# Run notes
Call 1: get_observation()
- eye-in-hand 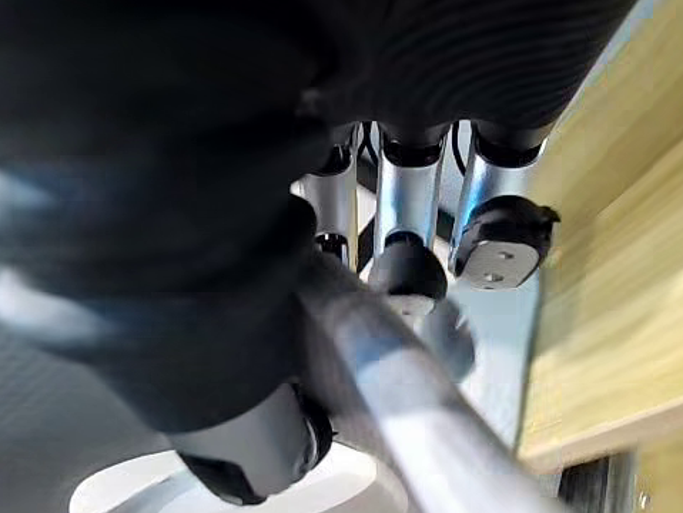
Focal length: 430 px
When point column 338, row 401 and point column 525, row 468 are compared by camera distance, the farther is point column 338, row 401.
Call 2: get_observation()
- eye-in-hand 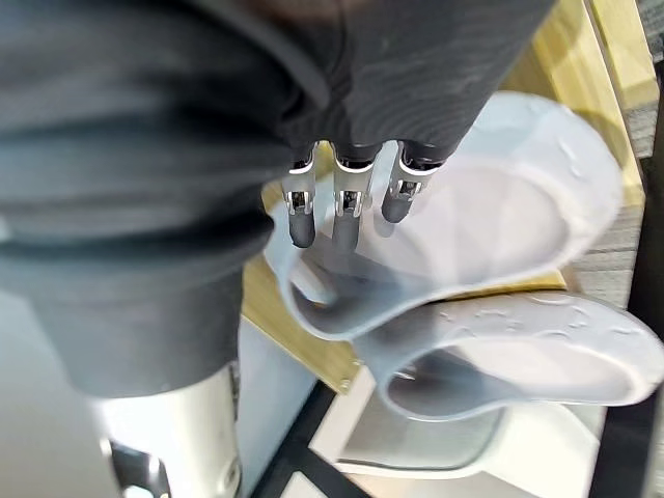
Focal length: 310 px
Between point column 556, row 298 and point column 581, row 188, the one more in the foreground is point column 581, row 188.
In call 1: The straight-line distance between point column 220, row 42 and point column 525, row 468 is 5.6 cm.
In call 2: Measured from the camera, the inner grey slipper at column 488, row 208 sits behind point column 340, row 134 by 10.5 cm.
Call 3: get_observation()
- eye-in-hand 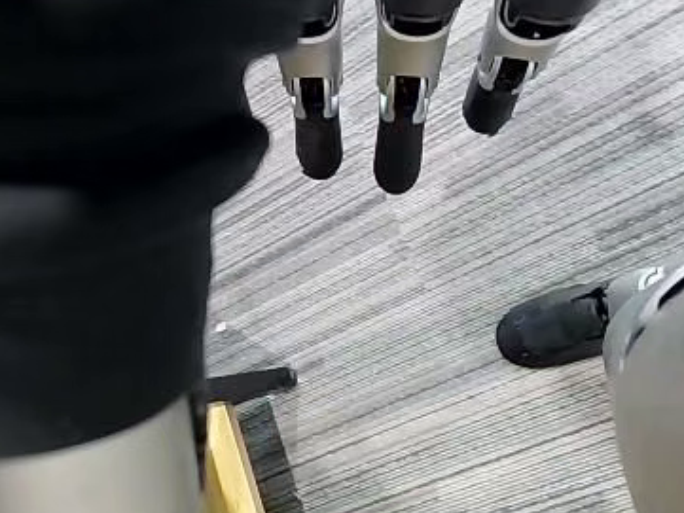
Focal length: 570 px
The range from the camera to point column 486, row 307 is 57.8 cm.
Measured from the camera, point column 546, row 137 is 55.9 cm away.
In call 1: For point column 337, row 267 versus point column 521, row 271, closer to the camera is point column 337, row 267.
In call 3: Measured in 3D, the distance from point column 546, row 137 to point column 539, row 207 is 7.1 cm.
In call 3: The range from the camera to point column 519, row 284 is 56.4 cm.
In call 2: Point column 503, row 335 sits 21.1 cm from the camera.
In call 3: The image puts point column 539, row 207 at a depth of 55.9 cm.
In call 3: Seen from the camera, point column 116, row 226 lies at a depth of 5.0 cm.
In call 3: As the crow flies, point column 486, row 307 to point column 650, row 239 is 16.4 cm.
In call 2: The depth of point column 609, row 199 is 15.7 cm.
